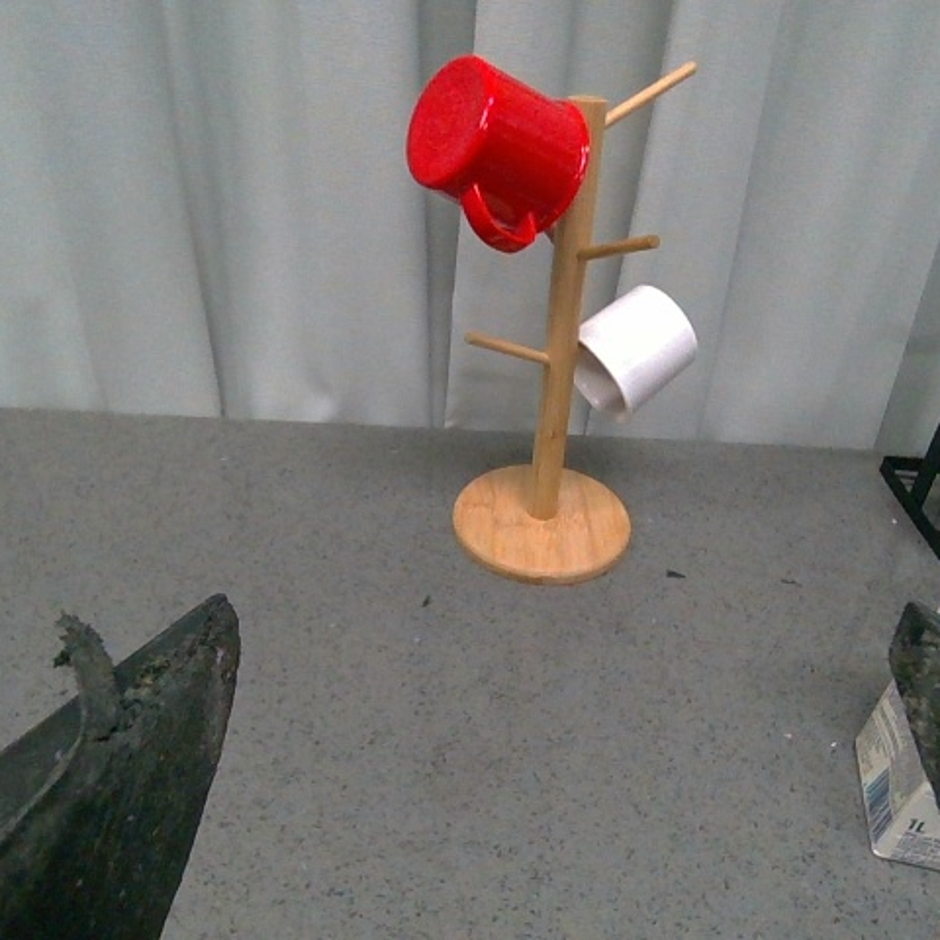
Query: Work out how far left or right the red mug located at (492, 143) is from the claw.
Result: Left 0.5 centimeters.
Query: How far forward is the red mug located at (492, 143), measured from the fingertips along where the gripper points?
Result: 32.4 centimeters.
